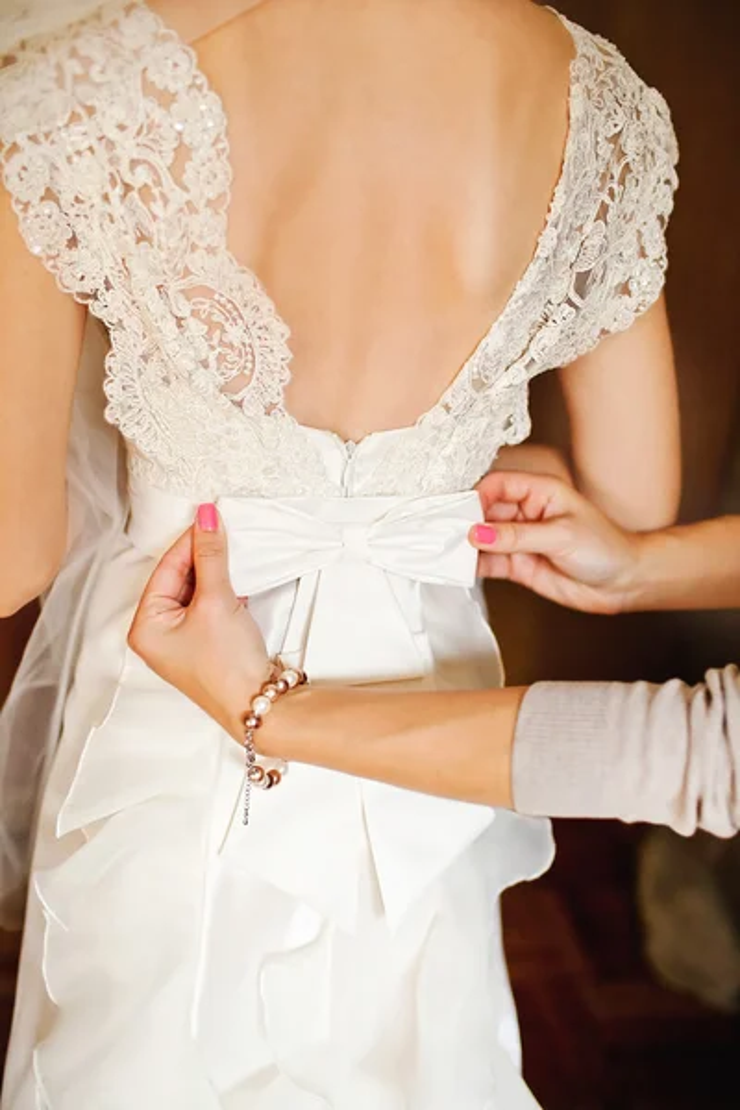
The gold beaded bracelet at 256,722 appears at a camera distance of 101 centimeters.
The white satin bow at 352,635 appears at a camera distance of 108 centimeters.
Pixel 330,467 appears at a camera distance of 105 centimeters.
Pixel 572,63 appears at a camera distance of 103 centimeters.
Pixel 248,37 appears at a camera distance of 94 centimeters.
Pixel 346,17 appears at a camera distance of 96 centimeters.
